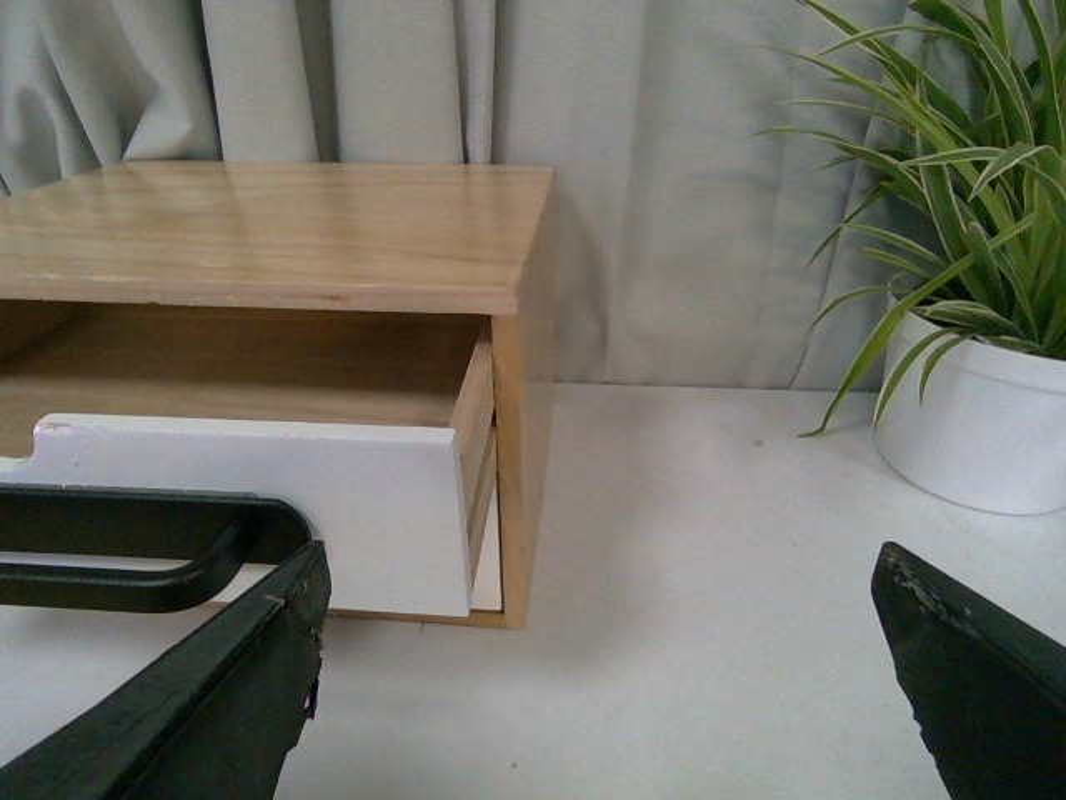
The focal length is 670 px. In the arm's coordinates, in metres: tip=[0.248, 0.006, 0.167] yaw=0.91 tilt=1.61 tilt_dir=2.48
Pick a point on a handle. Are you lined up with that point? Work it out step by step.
Handle: at (135, 550)
Where the gripper would land if it went straight down: below the image
Error right in the image ≈ -0.149 m
Error up in the image ≈ 0.100 m
Image right, in the arm's axes = (cos(yaw), sin(yaw)) = (cos(0.91), sin(0.91)) = (0.614, 0.790)
Image up, in the arm's axes = (-sin(yaw), cos(yaw)) = (-0.790, 0.614)
Move = error right × image right + error up × image up = -0.149 × (0.614, 0.790) + 0.100 × (-0.790, 0.614) = (-0.170, -0.056) m
Goal = tip + move = (0.248, 0.006) + (-0.170, -0.056) = (0.078, -0.050) m
Length of the move = √((-0.170)² + (-0.056)²) = 0.179 m
Lined up (within 0.02 m)? 0.179 ≥ 0.02, so no
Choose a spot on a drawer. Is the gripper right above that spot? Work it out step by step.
Drawer: at (298, 500)
Where the gripper would land if it went straight down: below the image
Error right in the image ≈ -0.087 m
Error up in the image ≈ 0.099 m
Image right, in the arm's axes = (cos(yaw), sin(yaw)) = (cos(0.91), sin(0.91)) = (0.614, 0.790)
Image up, in the arm's axes = (-sin(yaw), cos(yaw)) = (-0.790, 0.614)
Move = error right × image right + error up × image up = -0.087 × (0.614, 0.790) + 0.099 × (-0.790, 0.614) = (-0.132, -0.008) m
Goal = tip + move = (0.248, 0.006) + (-0.132, -0.008) = (0.116, -0.002) m
Length of the move = √((-0.132)² + (-0.008)²) = 0.132 m
Lined up (within 0.02 m)? 0.132 ≥ 0.02, so no
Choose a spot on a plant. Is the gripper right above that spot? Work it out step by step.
Plant: at (986, 250)
Where the gripper would land if it went straight down: below the image
Error right in the image ≈ 0.275 m
Error up in the image ≈ 0.337 m
Image right, in the arm's axes = (cos(yaw), sin(yaw)) = (cos(0.91), sin(0.91)) = (0.614, 0.790)
Image up, in the arm's axes = (-sin(yaw), cos(yaw)) = (-0.790, 0.614)
Move = error right × image right + error up × image up = 0.275 × (0.614, 0.790) + 0.337 × (-0.790, 0.614) = (-0.097, 0.424) m
Goal = tip + move = (0.248, 0.006) + (-0.097, 0.424) = (0.151, 0.430) m
Length of the move = √((-0.097)² + 0.424²) = 0.435 m
Lined up (within 0.02 m)? 0.435 ≥ 0.02, so no
